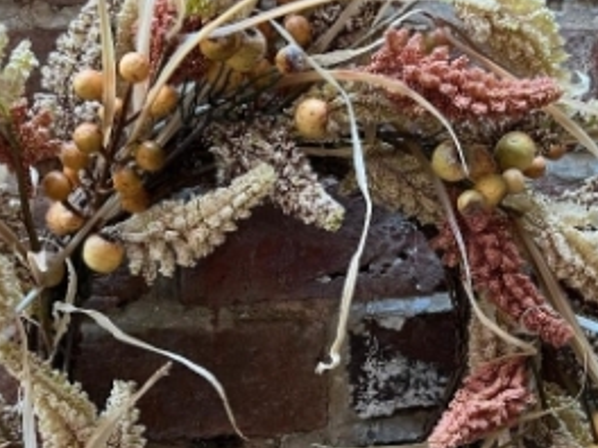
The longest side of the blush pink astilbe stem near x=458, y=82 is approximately ten centimetres.
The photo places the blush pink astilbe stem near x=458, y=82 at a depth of ninety centimetres.
